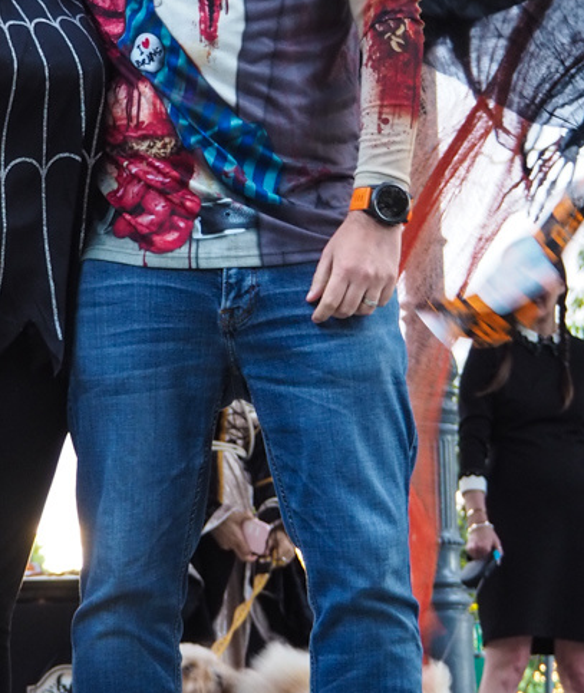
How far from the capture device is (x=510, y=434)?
627cm

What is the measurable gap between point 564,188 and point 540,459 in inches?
81.8

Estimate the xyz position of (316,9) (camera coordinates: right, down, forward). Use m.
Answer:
(0.03, -0.47, 2.68)

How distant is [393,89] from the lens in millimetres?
2589

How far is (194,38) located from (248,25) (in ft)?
0.26

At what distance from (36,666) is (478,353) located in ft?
6.24

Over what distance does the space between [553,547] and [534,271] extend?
180cm

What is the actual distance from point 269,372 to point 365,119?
0.36 meters

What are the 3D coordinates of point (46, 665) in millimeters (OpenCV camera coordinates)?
(-846, 1098, 6707)

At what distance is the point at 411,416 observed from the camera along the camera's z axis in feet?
8.75

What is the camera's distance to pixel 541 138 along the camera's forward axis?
429cm

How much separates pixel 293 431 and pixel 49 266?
388mm

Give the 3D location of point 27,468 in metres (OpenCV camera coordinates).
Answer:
(-0.35, 0.16, 2.61)

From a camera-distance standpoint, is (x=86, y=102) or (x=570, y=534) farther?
(x=570, y=534)

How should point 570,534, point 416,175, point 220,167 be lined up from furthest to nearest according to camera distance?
point 570,534
point 416,175
point 220,167

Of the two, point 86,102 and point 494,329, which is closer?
point 86,102

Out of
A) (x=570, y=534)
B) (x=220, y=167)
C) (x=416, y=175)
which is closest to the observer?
(x=220, y=167)

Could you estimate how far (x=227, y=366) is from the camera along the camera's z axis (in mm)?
2633

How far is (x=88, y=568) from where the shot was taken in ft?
8.51

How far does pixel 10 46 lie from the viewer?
2514 mm

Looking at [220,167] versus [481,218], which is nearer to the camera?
[220,167]

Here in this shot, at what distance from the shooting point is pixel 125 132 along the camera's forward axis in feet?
8.58

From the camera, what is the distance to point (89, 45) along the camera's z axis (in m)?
2.60
